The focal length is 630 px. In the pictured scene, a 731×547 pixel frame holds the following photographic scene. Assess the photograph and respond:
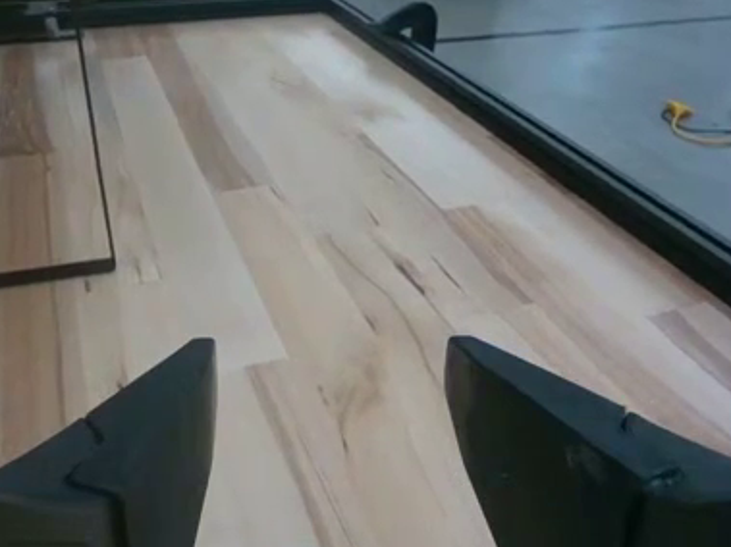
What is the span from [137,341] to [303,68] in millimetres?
373

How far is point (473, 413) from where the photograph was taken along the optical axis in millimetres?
97

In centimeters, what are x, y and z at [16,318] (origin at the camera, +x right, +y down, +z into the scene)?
(-16.5, 2.2, 27.7)

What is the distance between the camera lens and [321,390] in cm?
26.9

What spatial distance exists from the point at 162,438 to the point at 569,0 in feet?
15.525

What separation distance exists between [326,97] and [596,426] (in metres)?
0.480

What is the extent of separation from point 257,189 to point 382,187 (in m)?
0.082

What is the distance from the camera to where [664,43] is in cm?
367.8

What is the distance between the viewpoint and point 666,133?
8.818ft

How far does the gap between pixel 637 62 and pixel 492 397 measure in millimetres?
3723

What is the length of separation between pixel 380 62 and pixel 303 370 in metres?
0.412

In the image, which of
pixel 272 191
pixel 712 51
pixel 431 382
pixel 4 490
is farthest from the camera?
pixel 712 51

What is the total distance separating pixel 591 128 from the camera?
105.77 inches

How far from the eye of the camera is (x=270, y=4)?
0.709 meters

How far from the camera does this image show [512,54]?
3.310 meters

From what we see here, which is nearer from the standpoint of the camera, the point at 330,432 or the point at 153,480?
the point at 153,480

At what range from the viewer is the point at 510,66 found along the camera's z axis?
317.4 centimetres

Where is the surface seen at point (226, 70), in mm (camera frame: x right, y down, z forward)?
(-128, -187, 557)

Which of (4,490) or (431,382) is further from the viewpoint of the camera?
(431,382)

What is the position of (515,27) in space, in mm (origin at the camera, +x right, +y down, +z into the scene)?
(845, -1407, 3683)

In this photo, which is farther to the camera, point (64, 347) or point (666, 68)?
point (666, 68)

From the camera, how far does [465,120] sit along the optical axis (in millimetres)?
511

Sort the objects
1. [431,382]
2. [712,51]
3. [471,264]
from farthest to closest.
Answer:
[712,51] → [471,264] → [431,382]
